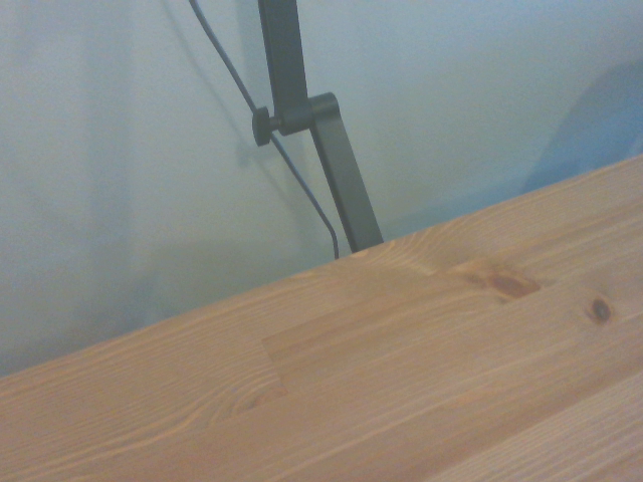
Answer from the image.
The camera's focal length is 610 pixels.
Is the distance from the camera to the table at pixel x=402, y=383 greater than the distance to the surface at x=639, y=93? No
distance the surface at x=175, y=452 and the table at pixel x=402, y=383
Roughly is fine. 14 cm
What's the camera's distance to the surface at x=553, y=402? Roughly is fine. 37 cm
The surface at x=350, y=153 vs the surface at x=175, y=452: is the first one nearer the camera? No
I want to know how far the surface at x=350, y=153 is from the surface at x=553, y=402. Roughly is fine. 26 cm
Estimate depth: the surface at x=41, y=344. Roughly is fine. 76 cm
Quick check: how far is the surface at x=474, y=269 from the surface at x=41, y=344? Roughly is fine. 57 cm
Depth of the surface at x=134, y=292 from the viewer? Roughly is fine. 77 cm
